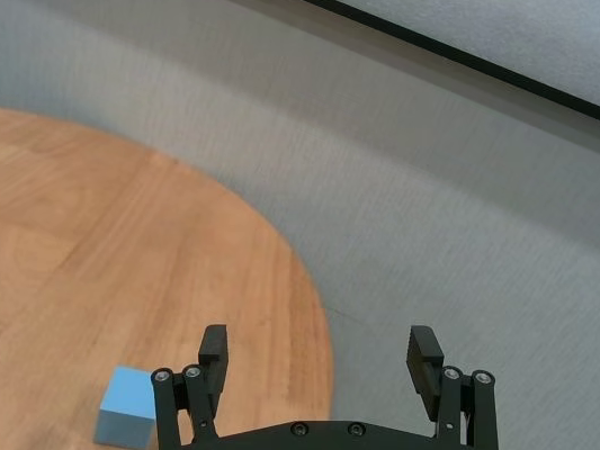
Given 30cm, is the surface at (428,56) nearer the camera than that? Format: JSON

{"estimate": false}

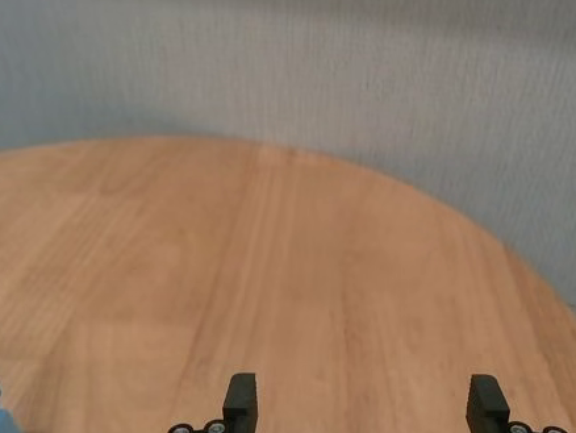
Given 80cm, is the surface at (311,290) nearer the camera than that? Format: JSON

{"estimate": true}

